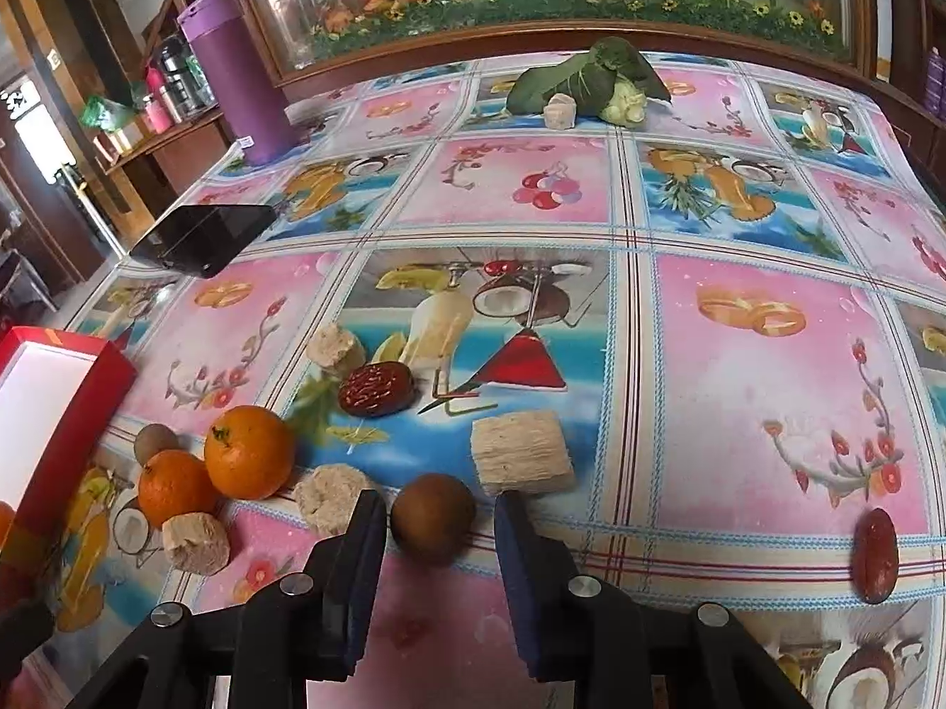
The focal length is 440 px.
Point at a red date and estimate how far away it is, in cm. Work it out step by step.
Pixel: (375, 389)
Endpoints: (338, 397), (417, 381)
Span in the image = sqrt((417 - 338)**2 + (397 - 381)**2) = 81 px
Actual span ~ 3.0 cm
Depth = focal length * actual span / span in the image = 440 * 3.0 / 81 = 16.3 cm
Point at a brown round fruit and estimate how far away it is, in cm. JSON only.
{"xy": [432, 517], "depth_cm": 11.3}
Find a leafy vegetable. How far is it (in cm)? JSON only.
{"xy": [588, 85], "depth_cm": 26.4}
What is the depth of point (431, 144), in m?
0.31
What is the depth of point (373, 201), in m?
0.27
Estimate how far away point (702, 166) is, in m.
0.22
